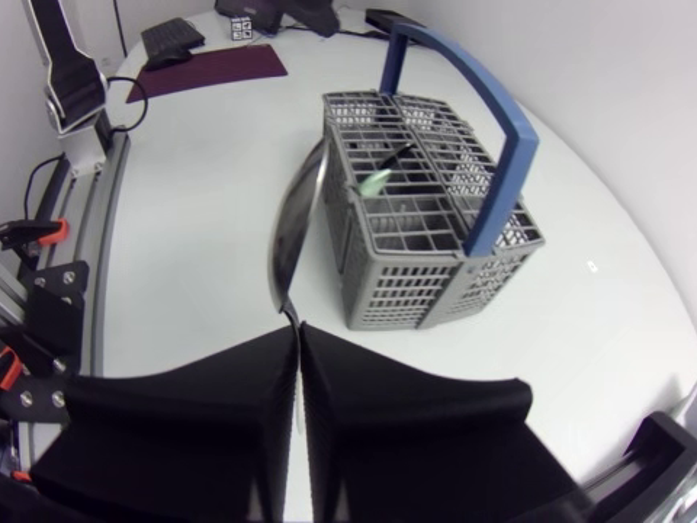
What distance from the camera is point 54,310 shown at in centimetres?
18.5

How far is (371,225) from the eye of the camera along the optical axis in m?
0.211

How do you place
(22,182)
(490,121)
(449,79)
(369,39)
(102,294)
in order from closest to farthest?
(102,294), (490,121), (449,79), (369,39), (22,182)

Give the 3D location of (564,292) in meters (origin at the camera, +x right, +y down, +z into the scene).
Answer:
(0.277, 0.042, 0.355)

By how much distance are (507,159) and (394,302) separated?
5.47 inches

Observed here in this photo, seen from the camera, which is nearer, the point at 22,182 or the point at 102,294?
the point at 102,294

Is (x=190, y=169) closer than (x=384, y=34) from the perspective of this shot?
Yes

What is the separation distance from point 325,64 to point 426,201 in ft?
1.959

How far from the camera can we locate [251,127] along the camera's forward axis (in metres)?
0.470

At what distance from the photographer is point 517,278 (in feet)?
1.171

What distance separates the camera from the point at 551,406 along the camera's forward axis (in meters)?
0.267

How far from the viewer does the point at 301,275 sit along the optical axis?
324 mm

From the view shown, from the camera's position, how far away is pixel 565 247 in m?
0.404

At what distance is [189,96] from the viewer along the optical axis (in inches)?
20.59

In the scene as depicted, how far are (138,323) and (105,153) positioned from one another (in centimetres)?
25.1

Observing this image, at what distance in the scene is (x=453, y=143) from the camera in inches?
11.22

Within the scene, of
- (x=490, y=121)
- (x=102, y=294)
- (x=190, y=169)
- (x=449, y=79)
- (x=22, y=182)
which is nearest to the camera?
(x=102, y=294)

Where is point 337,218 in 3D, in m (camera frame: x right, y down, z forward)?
(-0.010, -0.040, 0.310)

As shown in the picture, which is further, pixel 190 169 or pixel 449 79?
pixel 449 79

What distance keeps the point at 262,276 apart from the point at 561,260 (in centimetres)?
38.6

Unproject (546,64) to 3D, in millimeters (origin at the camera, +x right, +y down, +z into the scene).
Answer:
(499, -454, 585)

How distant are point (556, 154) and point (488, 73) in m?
0.541

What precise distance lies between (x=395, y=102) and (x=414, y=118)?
3.0 cm
